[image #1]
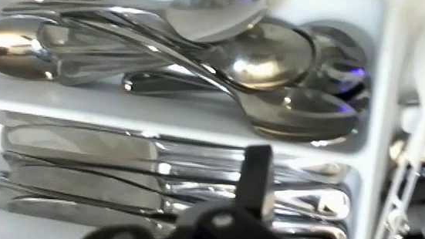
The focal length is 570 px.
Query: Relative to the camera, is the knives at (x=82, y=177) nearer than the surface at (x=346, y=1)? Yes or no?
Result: No
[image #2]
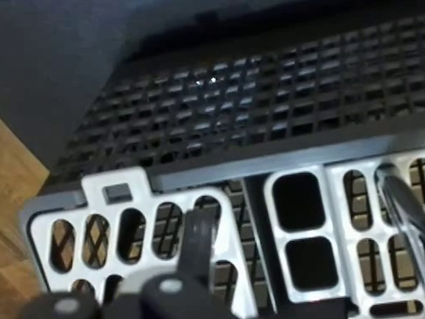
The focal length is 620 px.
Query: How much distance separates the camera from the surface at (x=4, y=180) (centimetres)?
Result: 150.1 centimeters
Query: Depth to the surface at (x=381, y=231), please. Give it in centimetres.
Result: 22.4 centimeters
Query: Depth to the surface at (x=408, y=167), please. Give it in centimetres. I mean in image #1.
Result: 30.2 centimeters
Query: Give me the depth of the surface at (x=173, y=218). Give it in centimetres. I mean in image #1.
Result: 37.0 centimeters
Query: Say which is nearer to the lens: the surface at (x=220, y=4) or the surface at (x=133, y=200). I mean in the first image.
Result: The surface at (x=220, y=4)
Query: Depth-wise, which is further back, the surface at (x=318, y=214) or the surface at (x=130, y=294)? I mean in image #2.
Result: The surface at (x=318, y=214)
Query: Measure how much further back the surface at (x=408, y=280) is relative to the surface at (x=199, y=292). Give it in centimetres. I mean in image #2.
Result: 11.7 centimeters
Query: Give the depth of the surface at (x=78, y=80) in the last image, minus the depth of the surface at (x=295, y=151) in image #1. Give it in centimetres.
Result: 7.9 centimeters
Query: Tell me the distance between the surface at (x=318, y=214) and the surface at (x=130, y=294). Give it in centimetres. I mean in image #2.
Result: 13.1 centimeters
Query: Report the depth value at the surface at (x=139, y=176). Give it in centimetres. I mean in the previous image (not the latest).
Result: 37.2 centimeters
